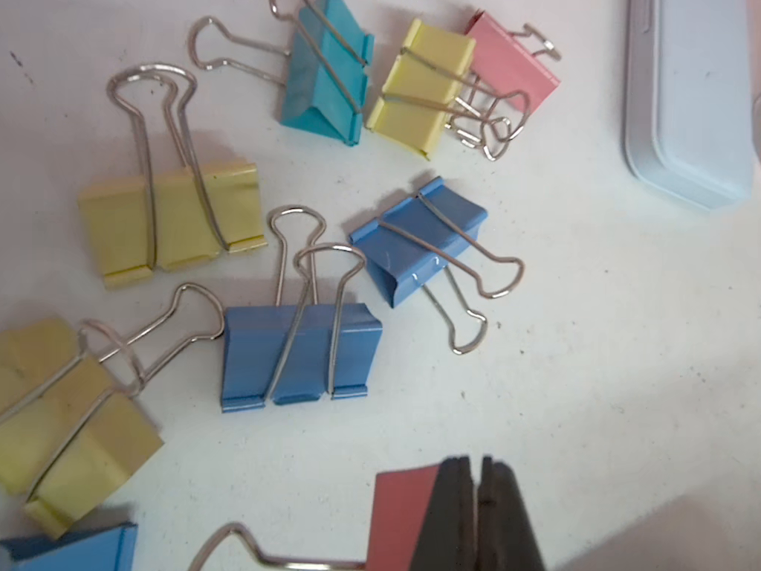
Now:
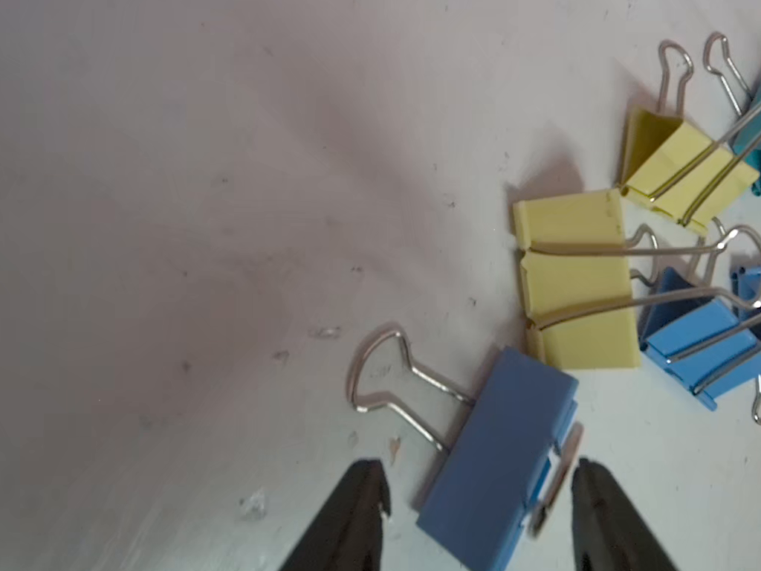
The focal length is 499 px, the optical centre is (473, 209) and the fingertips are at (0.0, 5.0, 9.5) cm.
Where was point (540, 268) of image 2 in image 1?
out of view
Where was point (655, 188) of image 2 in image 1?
[143, 256]
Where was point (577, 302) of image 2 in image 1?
[49, 452]
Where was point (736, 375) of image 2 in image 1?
[359, 347]
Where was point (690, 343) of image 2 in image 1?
[271, 363]
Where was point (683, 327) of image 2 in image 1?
[241, 359]
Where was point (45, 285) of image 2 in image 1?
out of view
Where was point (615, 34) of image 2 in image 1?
[30, 124]
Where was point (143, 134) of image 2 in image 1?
out of view
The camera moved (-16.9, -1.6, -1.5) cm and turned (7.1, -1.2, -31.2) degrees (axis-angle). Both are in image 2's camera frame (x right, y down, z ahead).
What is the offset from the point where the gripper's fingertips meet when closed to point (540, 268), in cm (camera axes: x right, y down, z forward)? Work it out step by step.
Same point in image 1: out of view, so can't triangulate
Depth by eye: about 15.5 cm
Right of the camera = (x - centre x) * depth / focal length = (540 - 473) * 15.5 / 499 = 2.1 cm
Down from the camera = (y - centre y) * depth / focal length = (268 - 209) * 15.5 / 499 = 1.8 cm
From the fingertips = (right, down, depth) - fingertips = (2.1, 1.8, 15.5) - (0.0, 5.0, 9.5) = (2.1, -3.2, 6.0) cm
Would closing now pinch that exact spot? no
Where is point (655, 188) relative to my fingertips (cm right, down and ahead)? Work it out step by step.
Same point in image 1: (143, 256)
Lens distortion: small
Without the rotation = (143, 256) rotated by (-7.1, 1.2, 31.2) degrees = (165, 141)
Shift in x = 165 - 655 = -490 px
Pixels from centre = 165 - 473 = -308 px
Depth = (focal length * move right - pixels from centre * move ahead) / shift = (499 * (-16.9) - (-308) * (-1.5)) / (-490) = (-8433.1 - 462) / (-490) = -8895.1 / (-490) = 18.2 cm
Right of the camera = (x - centre x) * depth / focal length = (655 - 473) * 18.2 / 499 = 6.6 cm
Down from the camera = (y - centre y) * depth / focal length = (188 - 209) * 18.2 / 499 = -0.8 cm
From the fingertips = (right, down, depth) - fingertips = (6.6, -0.8, 18.2) - (0.0, 5.0, 9.5) = (6.6, -5.8, 8.7) cm
Would closing now pinch that exact spot? no
